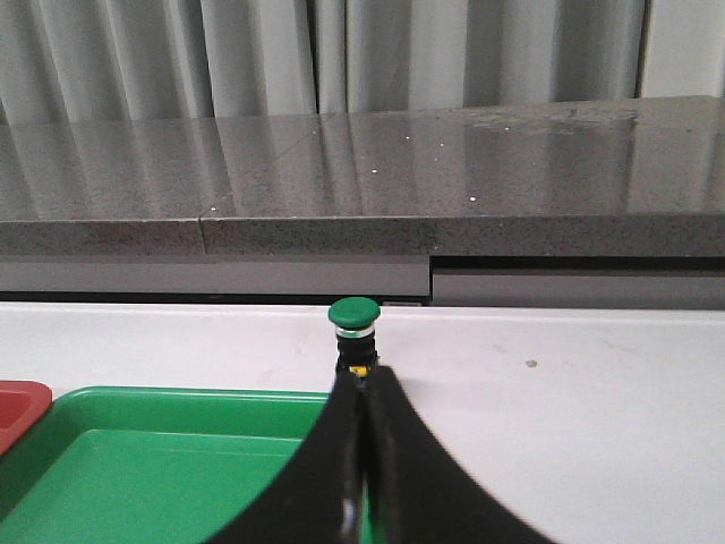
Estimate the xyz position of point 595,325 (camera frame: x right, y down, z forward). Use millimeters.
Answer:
(212, 60, 502)

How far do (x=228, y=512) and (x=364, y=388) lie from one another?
28.1cm

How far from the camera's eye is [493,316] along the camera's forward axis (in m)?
0.53

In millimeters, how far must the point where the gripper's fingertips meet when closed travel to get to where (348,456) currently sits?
36

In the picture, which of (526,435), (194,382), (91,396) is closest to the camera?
(526,435)

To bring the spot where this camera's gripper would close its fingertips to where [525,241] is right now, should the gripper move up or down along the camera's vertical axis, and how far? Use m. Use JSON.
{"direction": "up", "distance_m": 0.047}

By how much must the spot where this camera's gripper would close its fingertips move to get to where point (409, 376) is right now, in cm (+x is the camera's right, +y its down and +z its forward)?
(3.8, 6.3, 33.5)

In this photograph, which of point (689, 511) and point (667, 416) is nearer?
point (689, 511)

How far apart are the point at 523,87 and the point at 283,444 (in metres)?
0.89

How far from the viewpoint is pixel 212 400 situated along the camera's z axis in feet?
1.32

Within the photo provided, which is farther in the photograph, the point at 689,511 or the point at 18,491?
the point at 18,491

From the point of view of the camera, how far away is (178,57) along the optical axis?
1172 millimetres

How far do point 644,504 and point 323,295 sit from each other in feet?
1.13

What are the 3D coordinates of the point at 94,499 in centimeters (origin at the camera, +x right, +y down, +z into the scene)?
(-16.8, 15.2, 35.7)

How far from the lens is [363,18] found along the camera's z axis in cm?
106.7

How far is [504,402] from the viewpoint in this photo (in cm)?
41.5

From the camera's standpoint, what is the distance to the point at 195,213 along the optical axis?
1.847 ft

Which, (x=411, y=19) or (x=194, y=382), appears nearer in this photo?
(x=194, y=382)

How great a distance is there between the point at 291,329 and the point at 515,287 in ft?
0.72

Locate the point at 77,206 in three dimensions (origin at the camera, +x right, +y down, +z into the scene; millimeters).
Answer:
(-307, -57, 614)

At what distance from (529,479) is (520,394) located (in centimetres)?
8.3

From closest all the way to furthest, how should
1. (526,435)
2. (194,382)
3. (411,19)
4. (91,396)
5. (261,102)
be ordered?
(526,435) → (91,396) → (194,382) → (411,19) → (261,102)

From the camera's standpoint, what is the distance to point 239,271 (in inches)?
22.70

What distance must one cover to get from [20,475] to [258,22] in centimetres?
96.0

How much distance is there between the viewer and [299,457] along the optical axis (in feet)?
0.27

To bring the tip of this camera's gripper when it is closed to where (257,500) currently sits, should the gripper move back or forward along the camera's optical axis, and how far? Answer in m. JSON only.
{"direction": "back", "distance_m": 0.046}

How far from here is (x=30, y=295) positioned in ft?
2.07
